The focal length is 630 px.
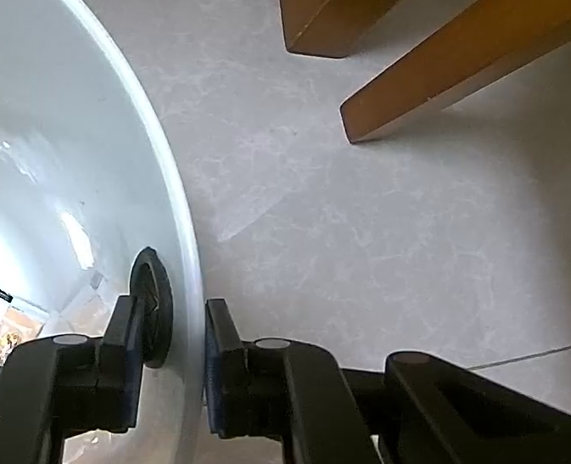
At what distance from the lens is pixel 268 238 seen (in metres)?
0.421

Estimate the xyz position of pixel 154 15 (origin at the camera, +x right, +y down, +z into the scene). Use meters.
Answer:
(-0.091, -0.152, 0.416)

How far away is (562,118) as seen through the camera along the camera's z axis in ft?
1.854

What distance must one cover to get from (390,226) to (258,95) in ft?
0.449

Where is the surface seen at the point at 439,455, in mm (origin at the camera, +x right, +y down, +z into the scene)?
(19, 27, 70)

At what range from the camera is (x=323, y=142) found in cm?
45.1

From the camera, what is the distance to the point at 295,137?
442 mm

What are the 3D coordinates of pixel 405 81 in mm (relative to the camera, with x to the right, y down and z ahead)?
(79, -96, 394)

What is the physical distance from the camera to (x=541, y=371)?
0.500 metres

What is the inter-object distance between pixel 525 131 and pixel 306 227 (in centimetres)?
24.7

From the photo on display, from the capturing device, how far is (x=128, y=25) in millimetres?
407

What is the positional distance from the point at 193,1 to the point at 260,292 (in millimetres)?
214

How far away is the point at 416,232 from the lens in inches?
18.47

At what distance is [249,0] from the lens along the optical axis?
17.66 inches

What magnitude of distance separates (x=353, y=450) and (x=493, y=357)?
44.8 cm

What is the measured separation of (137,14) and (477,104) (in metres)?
0.296

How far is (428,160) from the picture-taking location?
0.485m
